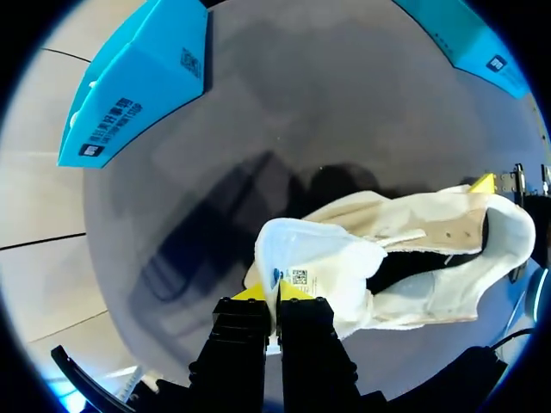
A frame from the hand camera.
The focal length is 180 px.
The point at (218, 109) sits 20.1 centimetres from the camera.
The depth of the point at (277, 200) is 18.9 centimetres.
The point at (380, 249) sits 12.5 centimetres from the camera.
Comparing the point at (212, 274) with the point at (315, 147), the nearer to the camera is the point at (315, 147).
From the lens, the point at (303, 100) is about 17.5 centimetres away.
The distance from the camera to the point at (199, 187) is 21.2 centimetres.
